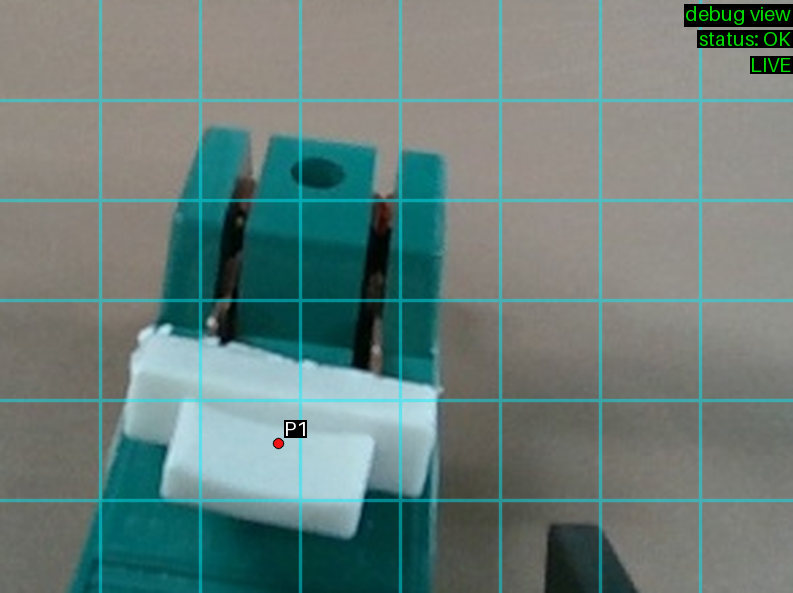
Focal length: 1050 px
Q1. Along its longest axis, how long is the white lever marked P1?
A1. about 2.3 cm

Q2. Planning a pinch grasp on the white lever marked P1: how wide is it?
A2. about 1.1 cm

